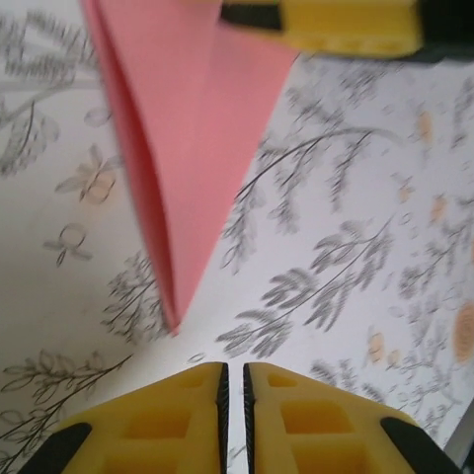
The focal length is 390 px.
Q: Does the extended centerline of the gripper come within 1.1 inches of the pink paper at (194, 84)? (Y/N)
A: N.
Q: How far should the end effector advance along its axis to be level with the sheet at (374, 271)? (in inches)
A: 3.3 inches.
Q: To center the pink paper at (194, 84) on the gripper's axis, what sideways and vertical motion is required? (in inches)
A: 0.5 inches left, then 2.5 inches up.
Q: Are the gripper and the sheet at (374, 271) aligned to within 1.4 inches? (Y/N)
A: N.
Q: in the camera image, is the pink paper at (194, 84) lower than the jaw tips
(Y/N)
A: N.
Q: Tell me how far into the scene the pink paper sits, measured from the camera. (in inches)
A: 4.5 inches.
